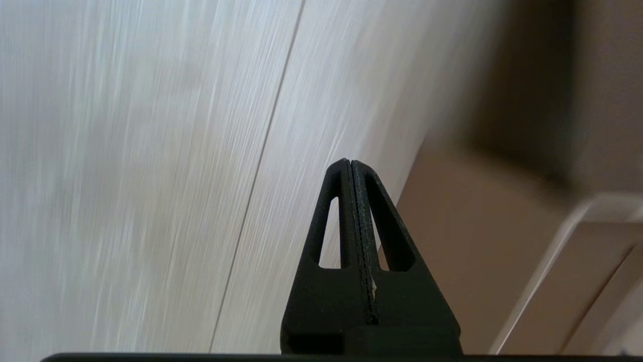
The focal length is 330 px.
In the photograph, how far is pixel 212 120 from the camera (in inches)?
7.42

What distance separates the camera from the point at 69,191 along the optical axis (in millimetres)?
168

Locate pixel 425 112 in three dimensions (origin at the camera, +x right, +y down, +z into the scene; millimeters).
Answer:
(83, -60, 265)

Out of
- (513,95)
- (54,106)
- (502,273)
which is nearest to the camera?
(54,106)

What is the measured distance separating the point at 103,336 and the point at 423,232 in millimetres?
235

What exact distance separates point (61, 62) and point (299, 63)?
12.0 cm

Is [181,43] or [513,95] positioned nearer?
[181,43]

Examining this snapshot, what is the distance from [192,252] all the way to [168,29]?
5.18 inches

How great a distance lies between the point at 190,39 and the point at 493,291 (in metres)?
0.24

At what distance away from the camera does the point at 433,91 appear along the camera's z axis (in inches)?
10.20

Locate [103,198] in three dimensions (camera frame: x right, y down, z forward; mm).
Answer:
(-119, 6, 177)

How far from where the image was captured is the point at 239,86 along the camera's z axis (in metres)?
0.19

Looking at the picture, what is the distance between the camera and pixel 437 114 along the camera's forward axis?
271 millimetres

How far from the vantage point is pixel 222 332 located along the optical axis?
25.0 centimetres

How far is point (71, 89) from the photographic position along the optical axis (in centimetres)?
15.3

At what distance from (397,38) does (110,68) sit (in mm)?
176

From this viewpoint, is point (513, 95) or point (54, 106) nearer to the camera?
point (54, 106)

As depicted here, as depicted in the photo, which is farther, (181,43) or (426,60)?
(426,60)

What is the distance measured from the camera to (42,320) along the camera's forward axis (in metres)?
0.19

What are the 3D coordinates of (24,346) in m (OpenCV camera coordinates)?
(-0.171, 0.092, 0.188)

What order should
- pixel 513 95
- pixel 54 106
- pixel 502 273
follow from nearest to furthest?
pixel 54 106, pixel 502 273, pixel 513 95

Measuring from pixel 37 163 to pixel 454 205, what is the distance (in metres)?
0.25

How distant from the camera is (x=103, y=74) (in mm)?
156
